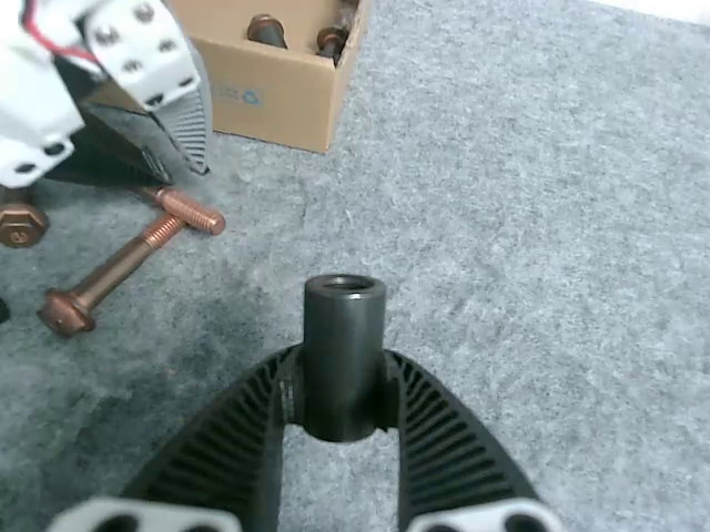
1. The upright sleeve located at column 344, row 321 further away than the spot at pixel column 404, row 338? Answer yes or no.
no
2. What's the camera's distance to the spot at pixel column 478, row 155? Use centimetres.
26.8 cm
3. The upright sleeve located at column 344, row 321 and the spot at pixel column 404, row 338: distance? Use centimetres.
9.3 cm
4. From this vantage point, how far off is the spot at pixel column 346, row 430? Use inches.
4.5 in
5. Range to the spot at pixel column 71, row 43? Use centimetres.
12.2 cm
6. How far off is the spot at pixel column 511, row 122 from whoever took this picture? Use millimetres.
287 mm
